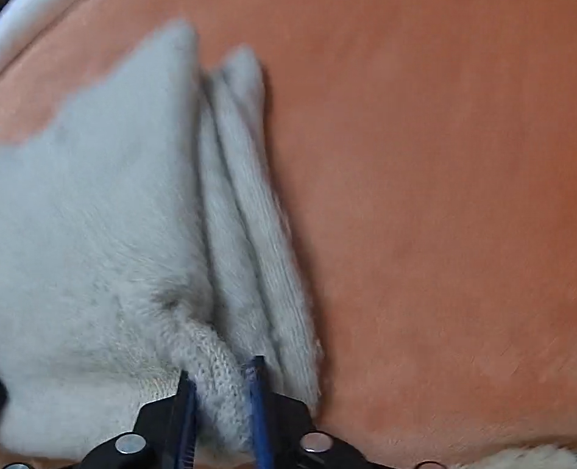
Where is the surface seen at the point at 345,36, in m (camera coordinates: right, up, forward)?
(0.043, 0.134, 0.232)

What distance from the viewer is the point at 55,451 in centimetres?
12.8

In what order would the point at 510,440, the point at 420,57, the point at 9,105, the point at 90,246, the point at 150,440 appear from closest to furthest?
the point at 150,440 → the point at 510,440 → the point at 90,246 → the point at 420,57 → the point at 9,105

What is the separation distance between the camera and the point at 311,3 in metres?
0.266

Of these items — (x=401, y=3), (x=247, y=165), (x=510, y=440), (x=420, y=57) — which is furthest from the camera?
(x=401, y=3)

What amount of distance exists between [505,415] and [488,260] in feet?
0.201

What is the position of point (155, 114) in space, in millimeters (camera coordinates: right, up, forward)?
(-63, 60, 170)

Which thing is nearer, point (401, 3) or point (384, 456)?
point (384, 456)

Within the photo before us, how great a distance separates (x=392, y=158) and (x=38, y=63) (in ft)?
2.422

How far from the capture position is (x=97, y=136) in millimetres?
181

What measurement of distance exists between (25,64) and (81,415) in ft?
2.822

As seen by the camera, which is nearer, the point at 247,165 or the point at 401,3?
the point at 247,165

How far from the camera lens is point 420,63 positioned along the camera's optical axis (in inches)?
7.83

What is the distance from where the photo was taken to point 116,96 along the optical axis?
19.4 cm

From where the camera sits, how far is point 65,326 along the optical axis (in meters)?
0.134

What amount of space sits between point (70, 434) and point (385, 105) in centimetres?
22.3

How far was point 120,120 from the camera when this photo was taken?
180 millimetres

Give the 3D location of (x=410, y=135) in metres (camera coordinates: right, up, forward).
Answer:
(0.062, 0.050, 0.181)

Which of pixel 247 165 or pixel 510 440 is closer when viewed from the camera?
pixel 510 440

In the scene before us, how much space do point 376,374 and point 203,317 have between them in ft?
0.234

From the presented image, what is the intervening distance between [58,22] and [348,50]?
34.25 inches

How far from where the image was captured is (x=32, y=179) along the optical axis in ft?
0.612

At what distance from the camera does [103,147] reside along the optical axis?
0.174m
